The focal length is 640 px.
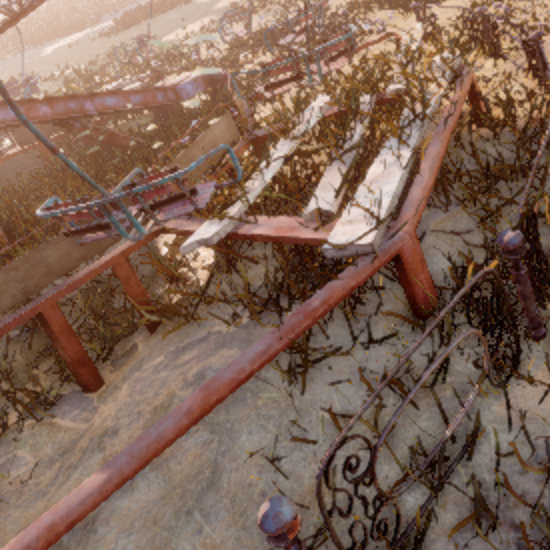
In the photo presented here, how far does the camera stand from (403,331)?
15.3ft

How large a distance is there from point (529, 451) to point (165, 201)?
2615 mm

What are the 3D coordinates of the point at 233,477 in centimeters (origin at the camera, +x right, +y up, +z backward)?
(-23, -121, -443)

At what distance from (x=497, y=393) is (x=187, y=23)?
21.1 m

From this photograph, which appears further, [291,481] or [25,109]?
[25,109]

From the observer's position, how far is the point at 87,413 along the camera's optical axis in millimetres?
6045

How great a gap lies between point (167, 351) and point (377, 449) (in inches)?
111

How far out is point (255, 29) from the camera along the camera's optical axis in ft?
54.6

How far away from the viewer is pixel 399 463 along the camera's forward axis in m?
3.85

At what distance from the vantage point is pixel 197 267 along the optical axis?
6712mm

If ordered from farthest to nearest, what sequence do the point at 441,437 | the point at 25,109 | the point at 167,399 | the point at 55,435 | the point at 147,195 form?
the point at 25,109
the point at 55,435
the point at 167,399
the point at 147,195
the point at 441,437

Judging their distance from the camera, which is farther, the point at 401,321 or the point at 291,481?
the point at 401,321

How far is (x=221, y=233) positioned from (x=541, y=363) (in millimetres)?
2671

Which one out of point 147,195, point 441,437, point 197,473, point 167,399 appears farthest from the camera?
point 167,399

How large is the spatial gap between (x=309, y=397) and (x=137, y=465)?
1.34 metres

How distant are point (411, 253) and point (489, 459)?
1368 mm

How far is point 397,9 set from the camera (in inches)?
520

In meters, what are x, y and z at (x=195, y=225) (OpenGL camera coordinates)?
(-0.69, 0.49, -5.83)

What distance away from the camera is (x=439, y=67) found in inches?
258

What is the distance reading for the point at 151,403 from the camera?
17.2 feet

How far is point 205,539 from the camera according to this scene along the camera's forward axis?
4225 millimetres

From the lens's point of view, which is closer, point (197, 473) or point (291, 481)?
point (291, 481)

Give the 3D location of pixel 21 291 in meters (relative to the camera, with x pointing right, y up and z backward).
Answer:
(-2.06, -0.06, -5.68)
